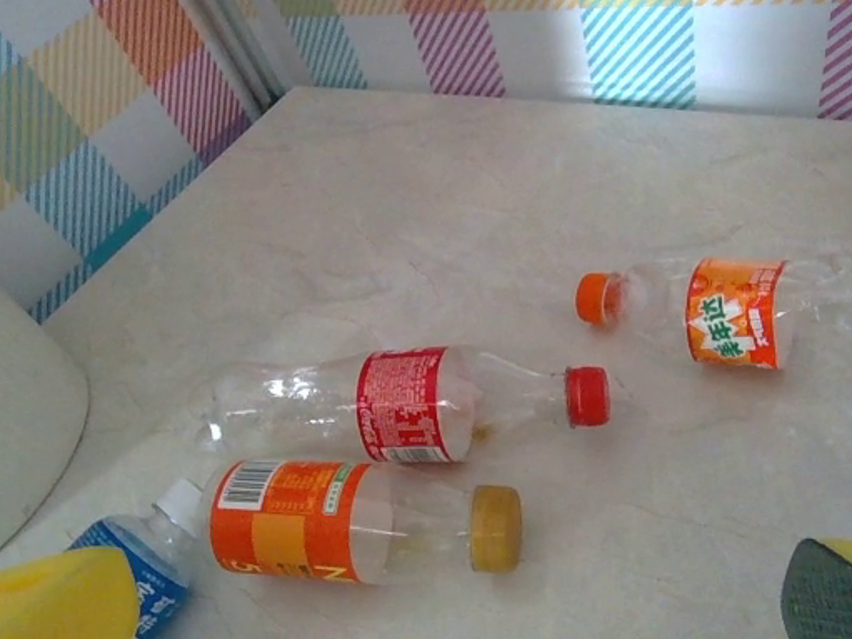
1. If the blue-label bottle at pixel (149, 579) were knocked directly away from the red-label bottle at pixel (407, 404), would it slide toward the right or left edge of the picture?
left
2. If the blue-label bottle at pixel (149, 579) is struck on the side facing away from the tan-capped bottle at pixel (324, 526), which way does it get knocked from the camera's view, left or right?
right
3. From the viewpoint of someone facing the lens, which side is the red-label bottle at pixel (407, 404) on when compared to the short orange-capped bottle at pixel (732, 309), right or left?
right
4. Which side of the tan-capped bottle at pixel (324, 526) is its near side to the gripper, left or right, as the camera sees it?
right
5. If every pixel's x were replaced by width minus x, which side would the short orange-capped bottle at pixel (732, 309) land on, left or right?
left
